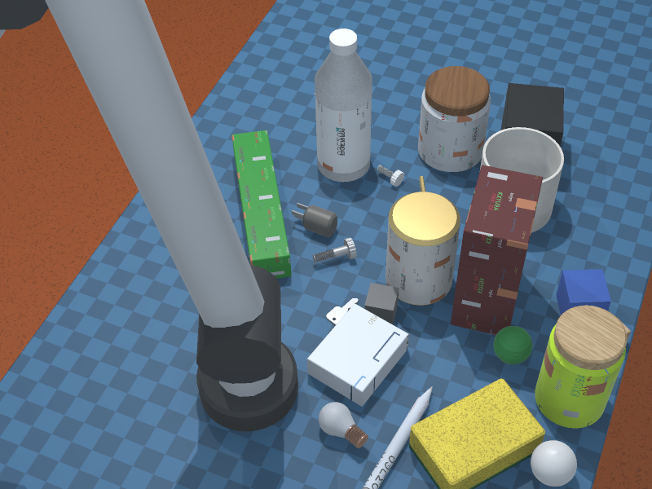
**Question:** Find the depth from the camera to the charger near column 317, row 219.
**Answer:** 44.7 inches.

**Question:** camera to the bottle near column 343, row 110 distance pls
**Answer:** 44.1 inches.

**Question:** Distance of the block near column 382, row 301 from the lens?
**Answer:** 41.6 inches.

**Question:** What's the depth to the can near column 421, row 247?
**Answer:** 39.7 inches.

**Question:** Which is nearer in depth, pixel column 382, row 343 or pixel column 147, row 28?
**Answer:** Pixel column 147, row 28.

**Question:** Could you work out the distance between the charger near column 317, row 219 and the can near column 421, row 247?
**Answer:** 6.6 inches.

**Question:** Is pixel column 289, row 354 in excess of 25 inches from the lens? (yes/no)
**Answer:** Yes.

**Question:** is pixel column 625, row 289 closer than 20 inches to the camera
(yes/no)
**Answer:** No.

